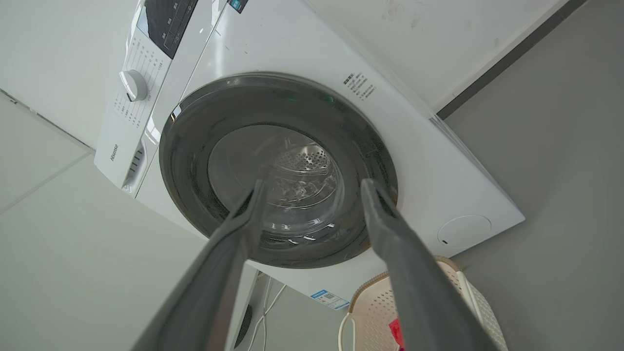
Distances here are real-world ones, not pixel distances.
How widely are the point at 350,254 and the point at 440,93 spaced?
0.730m

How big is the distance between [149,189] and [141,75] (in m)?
0.279

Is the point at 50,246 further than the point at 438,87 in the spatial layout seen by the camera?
Yes

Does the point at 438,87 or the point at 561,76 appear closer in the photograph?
the point at 561,76

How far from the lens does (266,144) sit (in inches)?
20.01

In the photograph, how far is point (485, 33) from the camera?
0.786 meters

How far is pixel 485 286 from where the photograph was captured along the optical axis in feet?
1.704

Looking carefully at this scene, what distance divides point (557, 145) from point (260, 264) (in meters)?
0.832

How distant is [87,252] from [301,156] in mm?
1303

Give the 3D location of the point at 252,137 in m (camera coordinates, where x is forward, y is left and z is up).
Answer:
(0.492, 0.116, 0.073)

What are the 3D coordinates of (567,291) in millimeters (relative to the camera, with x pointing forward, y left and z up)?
(401, -461, -211)

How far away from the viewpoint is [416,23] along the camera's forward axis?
80.4cm

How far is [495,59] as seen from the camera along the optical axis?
2.687 feet

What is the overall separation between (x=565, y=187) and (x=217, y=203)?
77.9 cm

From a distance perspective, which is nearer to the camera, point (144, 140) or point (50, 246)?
point (144, 140)

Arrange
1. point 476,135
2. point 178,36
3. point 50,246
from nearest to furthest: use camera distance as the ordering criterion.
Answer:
point 178,36
point 476,135
point 50,246

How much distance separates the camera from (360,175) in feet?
1.463

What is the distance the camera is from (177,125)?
42.6 centimetres

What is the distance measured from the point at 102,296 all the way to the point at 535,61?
6.353 feet

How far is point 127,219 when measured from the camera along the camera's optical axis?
4.280ft

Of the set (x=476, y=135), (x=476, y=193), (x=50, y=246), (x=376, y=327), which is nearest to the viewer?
(x=476, y=193)

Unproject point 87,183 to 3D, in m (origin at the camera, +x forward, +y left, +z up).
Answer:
(1.311, 1.242, -0.057)

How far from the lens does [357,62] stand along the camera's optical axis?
14.34 inches
